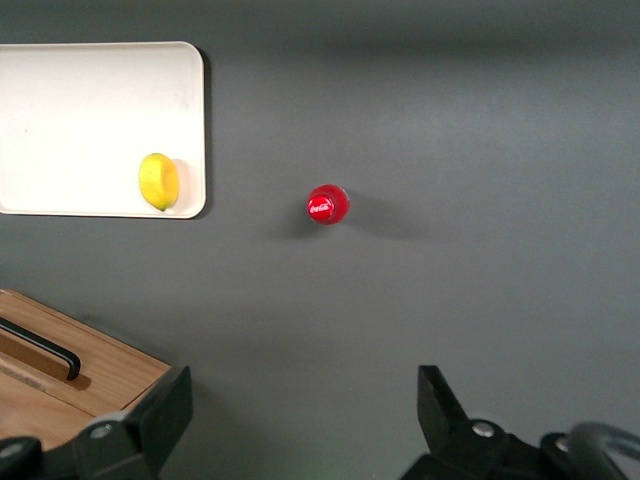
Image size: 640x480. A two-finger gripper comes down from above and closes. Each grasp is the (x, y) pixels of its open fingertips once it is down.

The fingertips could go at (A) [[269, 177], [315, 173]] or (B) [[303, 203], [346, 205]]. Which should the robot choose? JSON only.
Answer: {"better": "B", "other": "misses"}

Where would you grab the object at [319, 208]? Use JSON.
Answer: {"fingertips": [[301, 205], [347, 203]]}

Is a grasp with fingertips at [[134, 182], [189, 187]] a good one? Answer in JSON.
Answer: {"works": true}

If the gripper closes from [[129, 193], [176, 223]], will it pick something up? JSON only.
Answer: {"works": false, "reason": "slips"}

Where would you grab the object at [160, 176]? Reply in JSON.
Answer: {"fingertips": [[134, 174], [188, 189]]}

